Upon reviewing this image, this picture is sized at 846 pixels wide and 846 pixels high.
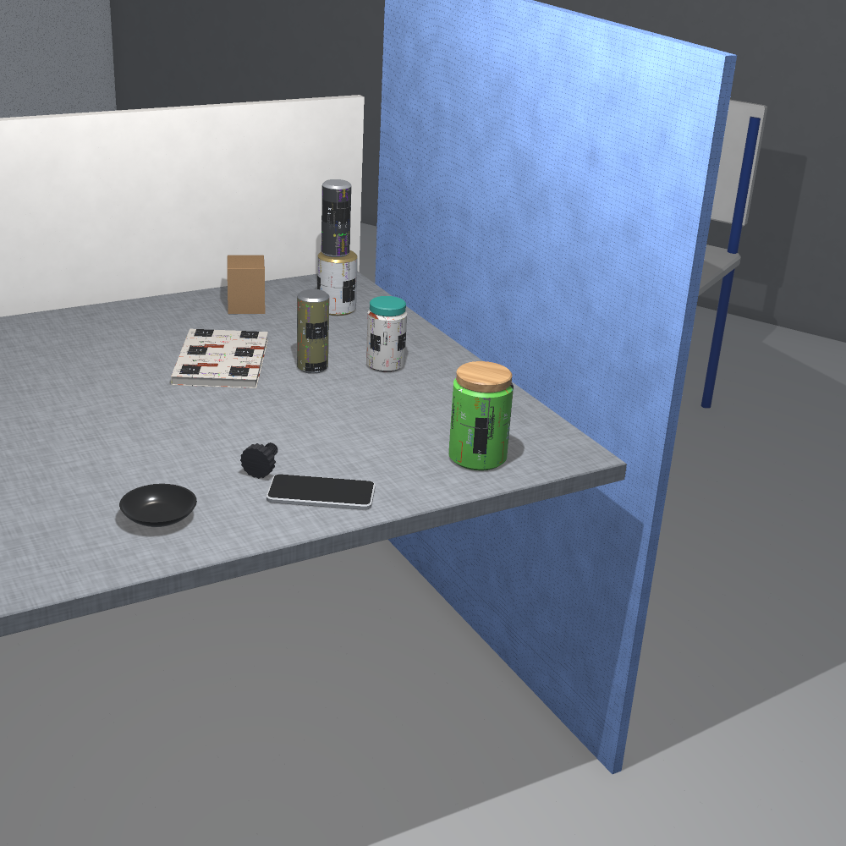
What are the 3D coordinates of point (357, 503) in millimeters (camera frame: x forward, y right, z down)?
(1667, -89, 110)

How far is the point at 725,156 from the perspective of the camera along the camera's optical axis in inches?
126.07

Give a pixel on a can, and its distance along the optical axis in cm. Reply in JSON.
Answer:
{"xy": [336, 217], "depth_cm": 221.9}

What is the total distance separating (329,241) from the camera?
7.351 ft

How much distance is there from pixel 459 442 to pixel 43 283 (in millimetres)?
910

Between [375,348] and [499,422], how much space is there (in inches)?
14.95

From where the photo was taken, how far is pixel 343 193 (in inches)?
86.67

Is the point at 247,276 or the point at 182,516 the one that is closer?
the point at 182,516

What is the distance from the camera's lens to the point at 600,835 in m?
2.00

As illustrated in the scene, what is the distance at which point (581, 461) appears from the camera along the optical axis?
1827mm

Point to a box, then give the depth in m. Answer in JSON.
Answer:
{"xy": [245, 284], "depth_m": 2.253}

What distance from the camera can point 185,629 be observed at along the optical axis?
2.44m

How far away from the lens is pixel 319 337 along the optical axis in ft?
6.65

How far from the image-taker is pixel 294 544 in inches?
62.42

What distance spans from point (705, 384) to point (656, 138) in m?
1.81

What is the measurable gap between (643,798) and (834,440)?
1577 mm

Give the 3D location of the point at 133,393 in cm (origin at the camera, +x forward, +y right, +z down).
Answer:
(195.4, -46.2, -4.7)

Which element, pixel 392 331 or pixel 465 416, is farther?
pixel 392 331

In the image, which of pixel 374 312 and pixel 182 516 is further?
pixel 374 312
